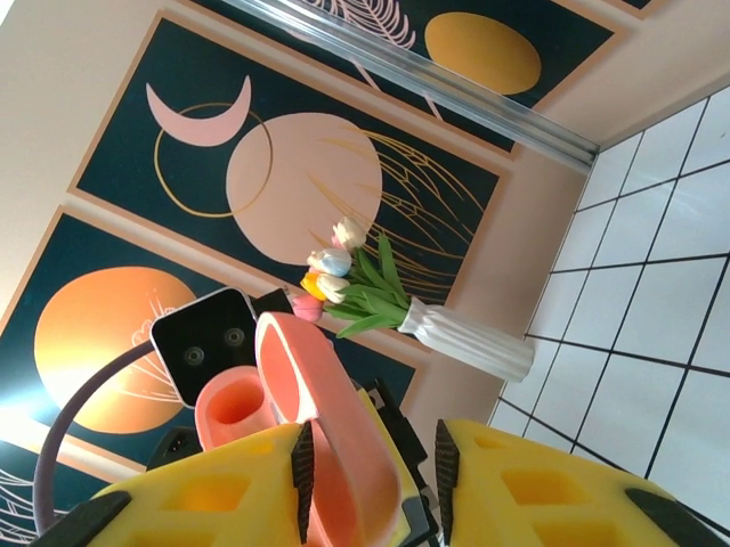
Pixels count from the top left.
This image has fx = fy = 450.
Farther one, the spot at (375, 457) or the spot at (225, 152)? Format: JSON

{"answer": "spot at (225, 152)"}

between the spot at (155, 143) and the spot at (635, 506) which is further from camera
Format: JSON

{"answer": "spot at (155, 143)"}

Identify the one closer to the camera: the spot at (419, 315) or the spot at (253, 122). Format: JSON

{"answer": "spot at (419, 315)"}

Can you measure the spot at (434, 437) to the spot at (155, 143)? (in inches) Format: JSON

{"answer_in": 25.6}

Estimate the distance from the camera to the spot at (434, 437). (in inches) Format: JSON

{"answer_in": 28.7}

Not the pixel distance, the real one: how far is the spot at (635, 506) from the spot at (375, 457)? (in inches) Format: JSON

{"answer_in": 1.6}

